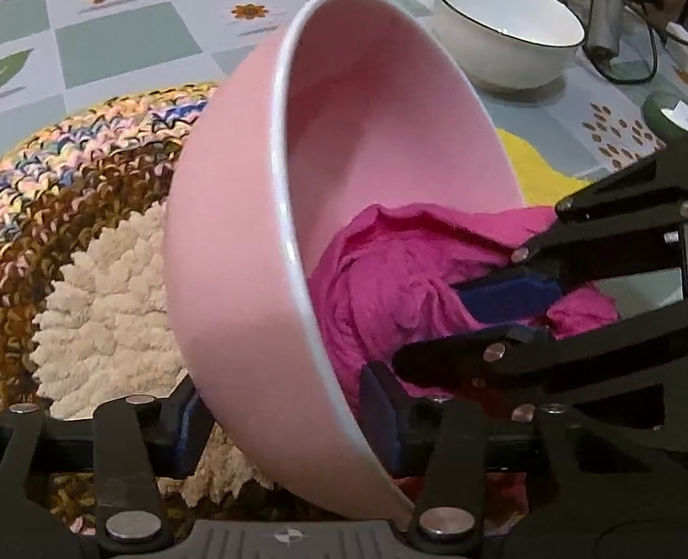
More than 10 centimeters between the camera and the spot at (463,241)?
Yep
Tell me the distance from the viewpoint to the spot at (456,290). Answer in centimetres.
Approx. 17.8 centimeters
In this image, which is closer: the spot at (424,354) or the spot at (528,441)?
The spot at (528,441)
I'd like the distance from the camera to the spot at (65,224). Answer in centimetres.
Approx. 22.8 centimeters
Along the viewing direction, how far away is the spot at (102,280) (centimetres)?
Approx. 21.0 centimeters
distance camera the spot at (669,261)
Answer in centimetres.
Approx. 14.5 centimeters
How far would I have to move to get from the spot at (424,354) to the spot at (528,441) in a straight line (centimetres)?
Approx. 6.9 centimeters
